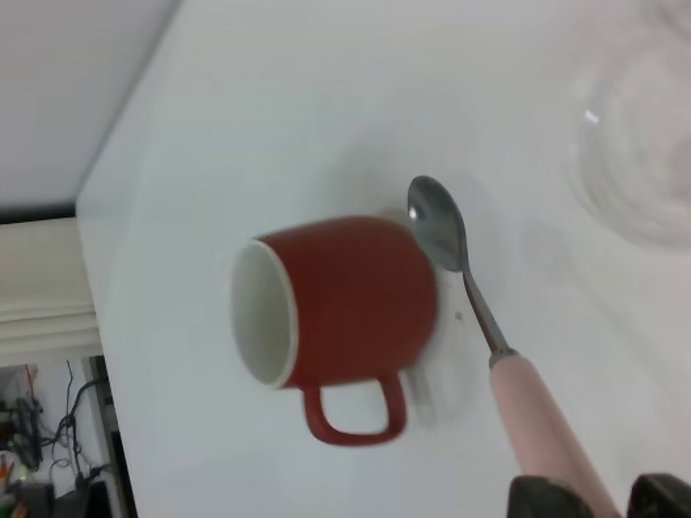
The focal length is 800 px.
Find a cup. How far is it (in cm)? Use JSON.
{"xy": [335, 304], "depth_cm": 37.9}
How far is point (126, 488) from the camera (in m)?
1.38
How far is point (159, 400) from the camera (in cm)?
83.9
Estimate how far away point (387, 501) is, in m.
0.48
